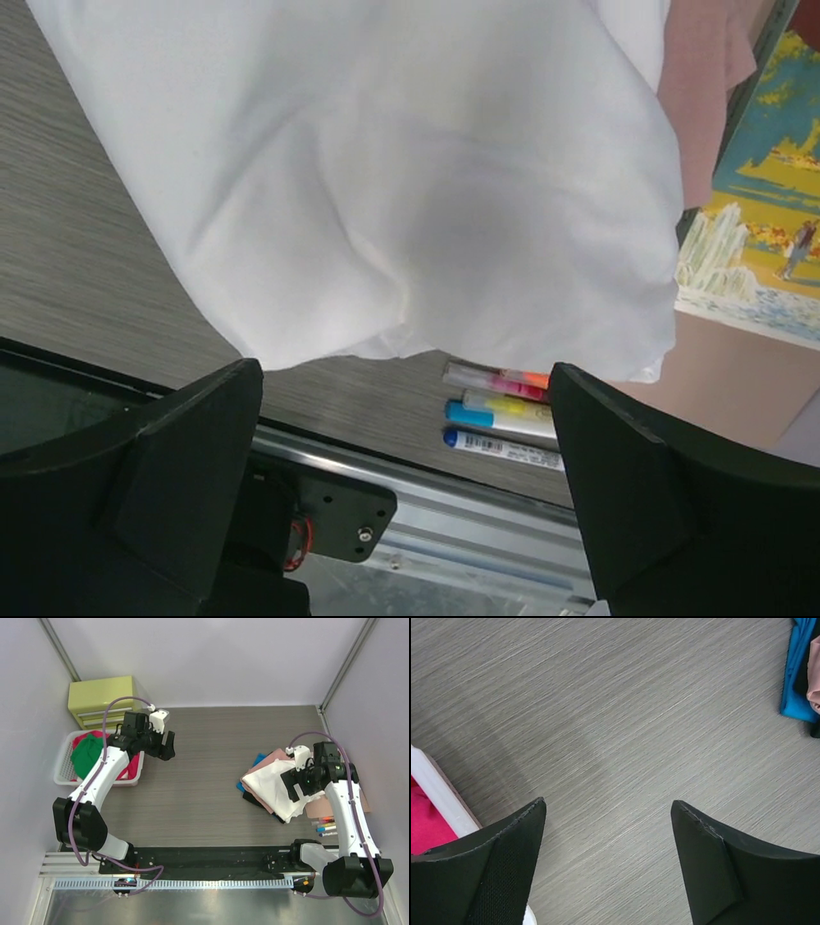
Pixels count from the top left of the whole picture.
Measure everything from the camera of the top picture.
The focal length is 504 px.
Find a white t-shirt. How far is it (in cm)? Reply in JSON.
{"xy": [383, 166], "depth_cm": 17.1}
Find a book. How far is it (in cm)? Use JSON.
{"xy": [769, 193], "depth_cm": 25.6}
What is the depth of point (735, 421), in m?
0.33
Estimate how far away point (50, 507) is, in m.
0.06
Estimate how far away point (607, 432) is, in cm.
10.5
